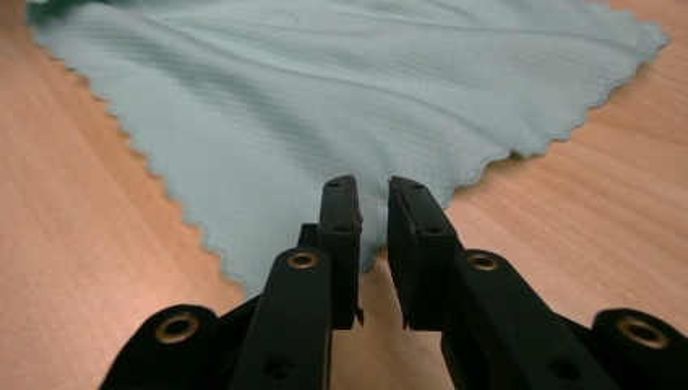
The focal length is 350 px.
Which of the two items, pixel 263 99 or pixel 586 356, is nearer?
pixel 586 356

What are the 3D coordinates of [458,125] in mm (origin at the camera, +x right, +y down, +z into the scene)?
(48, -29, 147)

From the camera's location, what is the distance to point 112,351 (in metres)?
0.106

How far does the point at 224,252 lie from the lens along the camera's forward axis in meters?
0.121

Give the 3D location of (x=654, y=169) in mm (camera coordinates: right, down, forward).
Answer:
(124, -10, 139)

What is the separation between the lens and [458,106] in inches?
6.09

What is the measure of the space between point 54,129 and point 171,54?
6.0 centimetres

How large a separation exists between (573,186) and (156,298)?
15.5cm

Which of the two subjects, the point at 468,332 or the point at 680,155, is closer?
the point at 468,332

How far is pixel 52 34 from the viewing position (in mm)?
177

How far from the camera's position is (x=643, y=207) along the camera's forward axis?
13.1 centimetres

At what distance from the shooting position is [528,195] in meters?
0.133

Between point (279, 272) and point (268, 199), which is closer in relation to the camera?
point (279, 272)

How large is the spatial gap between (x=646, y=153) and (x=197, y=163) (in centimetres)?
18.2

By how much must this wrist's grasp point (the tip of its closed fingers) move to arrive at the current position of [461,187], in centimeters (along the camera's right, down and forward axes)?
(3.6, -0.9, 2.2)

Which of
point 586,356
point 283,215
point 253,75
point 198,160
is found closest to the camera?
point 586,356

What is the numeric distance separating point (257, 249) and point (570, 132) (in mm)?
136

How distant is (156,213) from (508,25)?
0.624 ft

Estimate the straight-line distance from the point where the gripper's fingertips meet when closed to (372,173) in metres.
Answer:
0.020

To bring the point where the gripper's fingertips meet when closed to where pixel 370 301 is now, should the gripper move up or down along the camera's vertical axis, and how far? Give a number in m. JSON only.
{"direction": "down", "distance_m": 0.028}

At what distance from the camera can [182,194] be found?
0.435ft

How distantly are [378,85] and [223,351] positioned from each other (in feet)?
0.431

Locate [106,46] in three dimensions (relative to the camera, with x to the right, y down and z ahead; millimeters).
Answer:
(-118, -74, 174)

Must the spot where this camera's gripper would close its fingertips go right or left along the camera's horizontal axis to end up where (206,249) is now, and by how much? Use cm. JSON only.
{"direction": "left", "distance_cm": 5.6}

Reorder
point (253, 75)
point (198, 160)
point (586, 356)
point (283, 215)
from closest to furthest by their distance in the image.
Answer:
1. point (586, 356)
2. point (283, 215)
3. point (198, 160)
4. point (253, 75)

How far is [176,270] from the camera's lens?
0.387 feet

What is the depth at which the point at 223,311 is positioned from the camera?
11.0 centimetres
